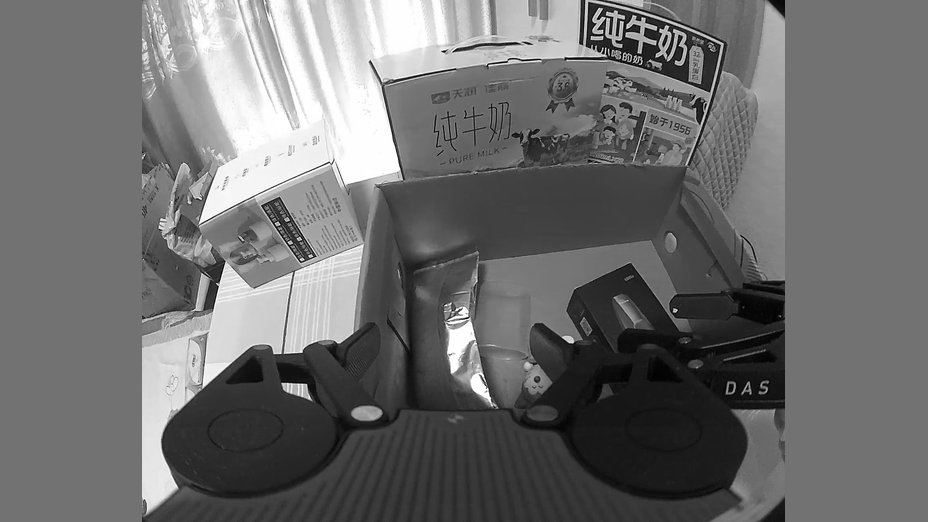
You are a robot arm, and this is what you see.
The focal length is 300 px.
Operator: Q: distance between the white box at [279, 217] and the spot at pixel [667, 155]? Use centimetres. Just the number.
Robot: 55.7
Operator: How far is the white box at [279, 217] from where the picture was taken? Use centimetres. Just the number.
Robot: 28.8
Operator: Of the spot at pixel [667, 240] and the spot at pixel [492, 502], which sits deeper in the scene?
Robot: spot at pixel [667, 240]
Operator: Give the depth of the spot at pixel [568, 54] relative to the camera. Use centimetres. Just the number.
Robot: 26.4
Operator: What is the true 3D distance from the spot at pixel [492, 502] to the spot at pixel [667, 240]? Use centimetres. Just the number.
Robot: 37.6
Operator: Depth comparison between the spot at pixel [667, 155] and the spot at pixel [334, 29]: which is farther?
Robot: spot at pixel [334, 29]
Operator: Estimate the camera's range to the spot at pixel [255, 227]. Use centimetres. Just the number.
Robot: 28.2
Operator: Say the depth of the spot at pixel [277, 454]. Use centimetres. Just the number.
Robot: 4.1
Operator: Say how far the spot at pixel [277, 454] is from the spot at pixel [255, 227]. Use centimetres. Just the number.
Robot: 31.4
